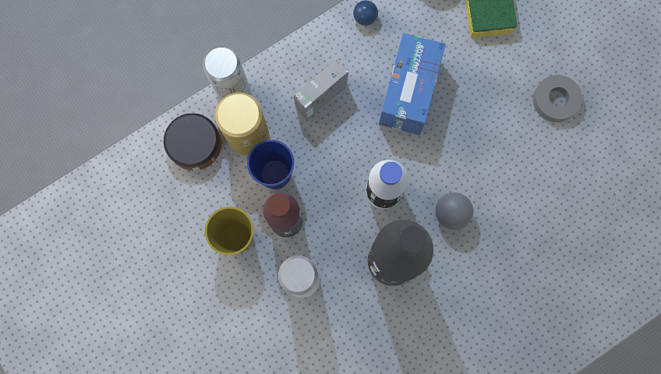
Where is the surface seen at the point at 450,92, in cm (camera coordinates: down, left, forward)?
(-15.0, -19.0, 115.8)

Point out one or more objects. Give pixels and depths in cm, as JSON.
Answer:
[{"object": "ball", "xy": [454, 211], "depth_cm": 106.7}]

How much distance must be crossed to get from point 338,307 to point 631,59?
2.004ft

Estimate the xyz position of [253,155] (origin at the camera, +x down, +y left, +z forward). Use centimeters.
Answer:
(-4.6, 11.2, 106.8)

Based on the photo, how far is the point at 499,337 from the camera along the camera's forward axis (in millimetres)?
1089

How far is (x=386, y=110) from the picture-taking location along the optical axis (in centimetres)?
107.8

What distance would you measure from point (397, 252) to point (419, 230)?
6.1 centimetres

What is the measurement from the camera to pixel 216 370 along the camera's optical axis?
108.3 centimetres

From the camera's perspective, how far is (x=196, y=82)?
209.8cm

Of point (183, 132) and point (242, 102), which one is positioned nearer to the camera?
point (242, 102)

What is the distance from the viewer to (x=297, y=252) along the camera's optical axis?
1.114 meters

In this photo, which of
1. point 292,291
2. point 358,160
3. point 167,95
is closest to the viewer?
point 292,291

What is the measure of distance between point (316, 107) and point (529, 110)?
336mm

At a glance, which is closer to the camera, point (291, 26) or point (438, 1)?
point (438, 1)

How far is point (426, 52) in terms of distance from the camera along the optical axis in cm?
109.4

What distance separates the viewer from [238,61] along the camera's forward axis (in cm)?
103.1

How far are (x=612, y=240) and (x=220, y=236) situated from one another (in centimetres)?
59.7

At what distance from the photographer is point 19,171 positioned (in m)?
2.055
